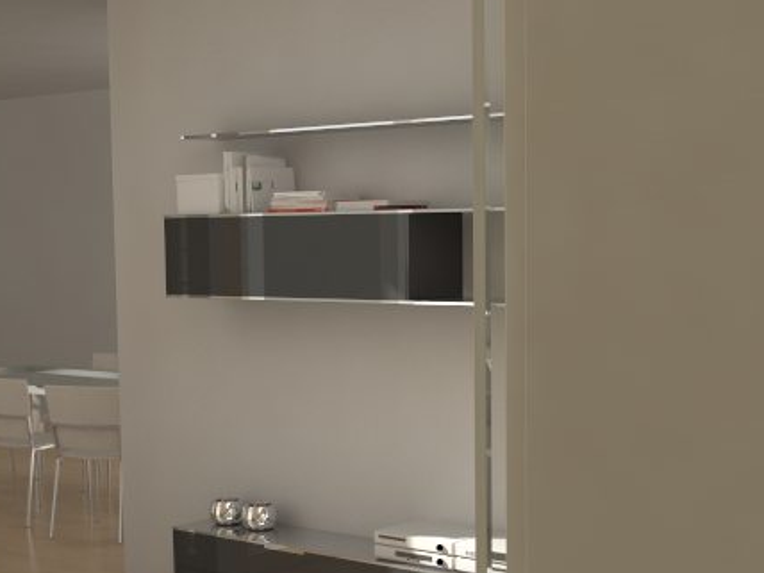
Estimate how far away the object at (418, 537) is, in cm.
546.4
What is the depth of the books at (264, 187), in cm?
585.9
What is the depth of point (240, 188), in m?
5.909
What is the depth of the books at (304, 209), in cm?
566.3
